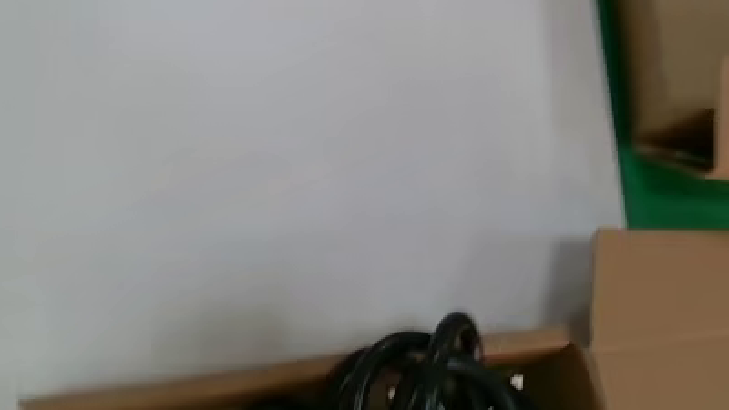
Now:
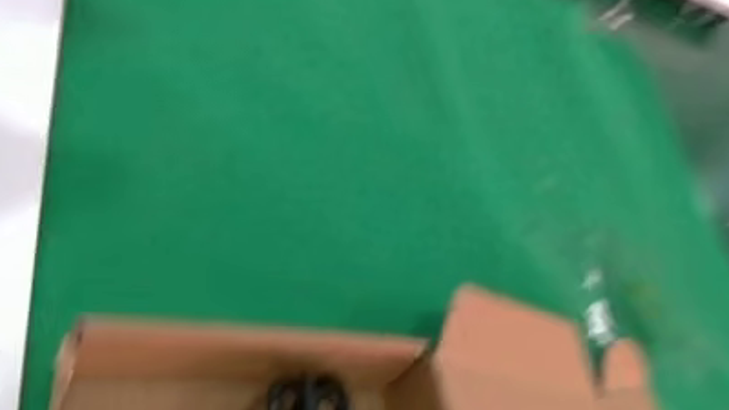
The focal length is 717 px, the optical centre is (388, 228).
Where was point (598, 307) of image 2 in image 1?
out of view
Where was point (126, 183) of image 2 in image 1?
out of view
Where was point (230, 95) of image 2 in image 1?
out of view
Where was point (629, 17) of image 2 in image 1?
out of view
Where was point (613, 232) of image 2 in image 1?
out of view
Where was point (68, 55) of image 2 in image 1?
out of view
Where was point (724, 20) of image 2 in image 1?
out of view
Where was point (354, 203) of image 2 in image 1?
out of view
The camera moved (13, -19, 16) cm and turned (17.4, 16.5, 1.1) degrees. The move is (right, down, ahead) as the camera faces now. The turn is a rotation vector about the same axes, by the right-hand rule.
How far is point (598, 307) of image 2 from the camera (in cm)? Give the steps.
Same point in image 1: out of view, so can't triangulate
Estimated depth ≈ 54.5 cm
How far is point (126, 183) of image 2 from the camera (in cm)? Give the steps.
Same point in image 1: out of view, so can't triangulate
Estimated depth ≈ 40.1 cm
